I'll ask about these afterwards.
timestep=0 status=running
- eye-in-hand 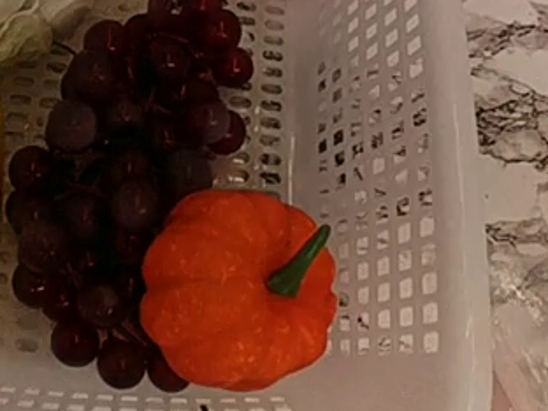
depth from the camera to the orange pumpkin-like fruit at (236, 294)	0.203 meters
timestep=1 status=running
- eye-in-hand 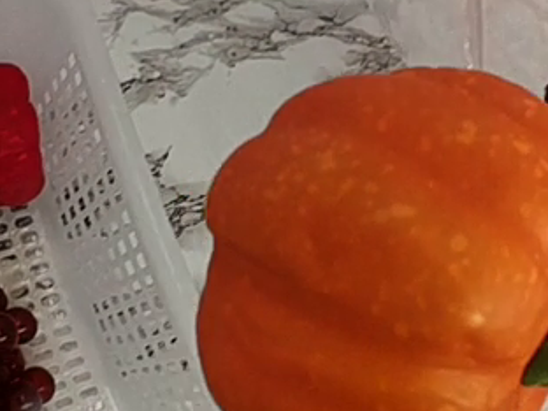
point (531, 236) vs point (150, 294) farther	point (150, 294)
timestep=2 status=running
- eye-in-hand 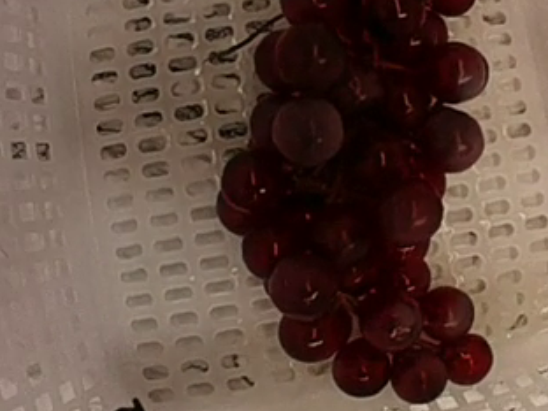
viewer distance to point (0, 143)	0.198 meters
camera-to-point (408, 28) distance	0.170 meters
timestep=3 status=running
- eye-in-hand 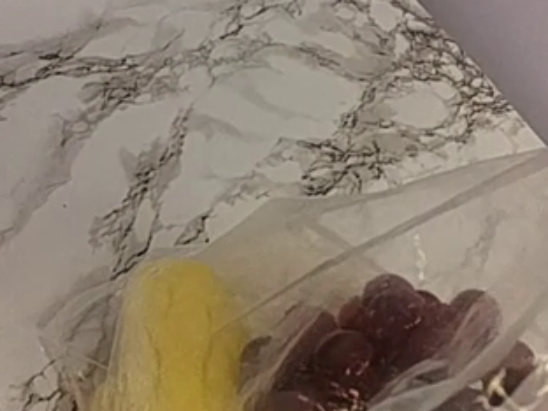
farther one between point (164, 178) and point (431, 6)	point (431, 6)
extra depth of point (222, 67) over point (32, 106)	0.092 meters
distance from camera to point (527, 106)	0.648 meters
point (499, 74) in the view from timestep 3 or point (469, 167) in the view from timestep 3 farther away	point (499, 74) in the view from timestep 3
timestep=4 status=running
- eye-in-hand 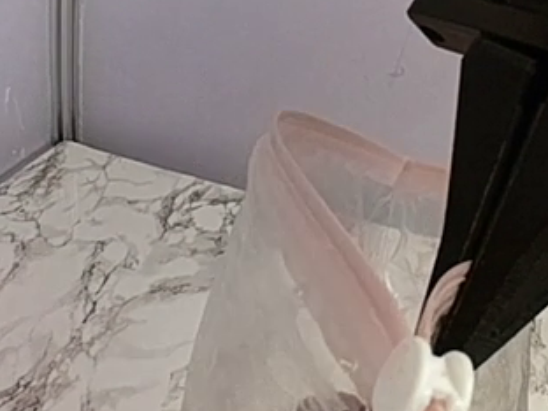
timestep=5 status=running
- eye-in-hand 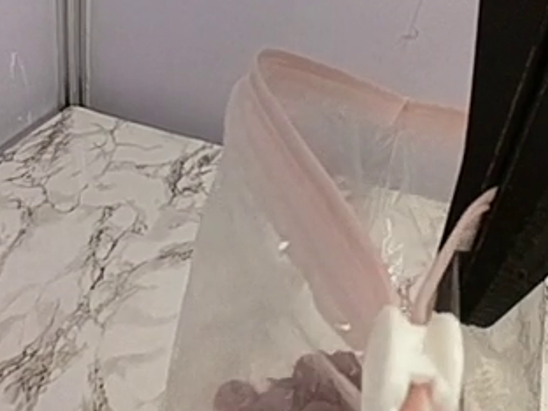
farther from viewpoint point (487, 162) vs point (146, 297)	point (146, 297)
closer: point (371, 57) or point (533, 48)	point (533, 48)
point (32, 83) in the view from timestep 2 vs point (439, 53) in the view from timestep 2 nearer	point (439, 53) in the view from timestep 2
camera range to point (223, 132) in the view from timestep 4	0.764 meters
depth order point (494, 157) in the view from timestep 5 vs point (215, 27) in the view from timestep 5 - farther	point (215, 27) in the view from timestep 5
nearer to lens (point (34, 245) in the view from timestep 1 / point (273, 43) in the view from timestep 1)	point (34, 245) in the view from timestep 1
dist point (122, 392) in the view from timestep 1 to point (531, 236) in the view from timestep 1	0.304 meters
